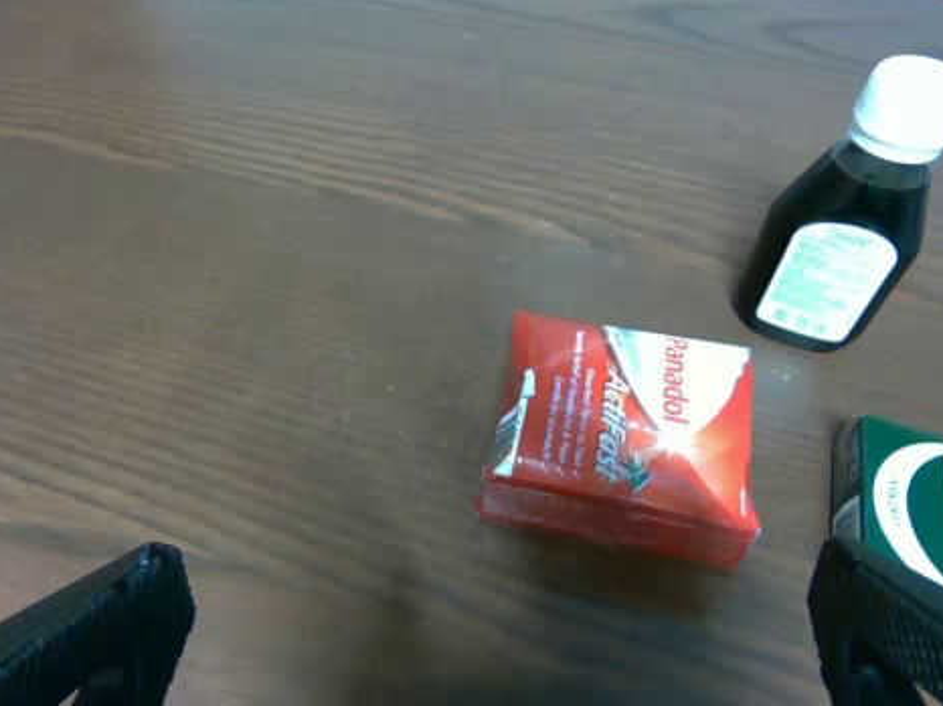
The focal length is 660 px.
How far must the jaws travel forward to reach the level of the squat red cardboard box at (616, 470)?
9.2 cm.
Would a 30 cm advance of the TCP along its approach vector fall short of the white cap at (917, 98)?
No.
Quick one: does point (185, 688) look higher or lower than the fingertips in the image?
Lower.
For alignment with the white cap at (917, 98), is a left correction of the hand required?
No.
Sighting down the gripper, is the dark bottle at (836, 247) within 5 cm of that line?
No.
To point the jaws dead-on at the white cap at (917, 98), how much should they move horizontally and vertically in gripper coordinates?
Right: 13.1 cm, then up: 5.2 cm.
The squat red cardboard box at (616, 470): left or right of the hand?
Right.
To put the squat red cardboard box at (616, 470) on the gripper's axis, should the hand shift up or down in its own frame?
Down.
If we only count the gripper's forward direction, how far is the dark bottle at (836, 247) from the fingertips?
15.2 cm.
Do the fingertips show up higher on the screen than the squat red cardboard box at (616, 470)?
No.
